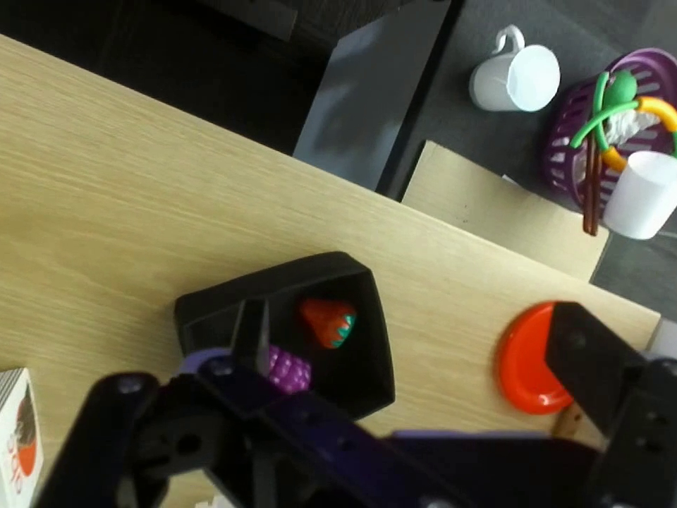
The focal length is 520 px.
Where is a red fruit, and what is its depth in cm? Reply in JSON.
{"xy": [327, 321], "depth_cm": 45.5}
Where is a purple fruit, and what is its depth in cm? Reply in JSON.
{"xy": [290, 370], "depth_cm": 45.8}
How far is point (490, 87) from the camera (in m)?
0.65
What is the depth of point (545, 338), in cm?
58.4
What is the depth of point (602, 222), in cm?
68.3
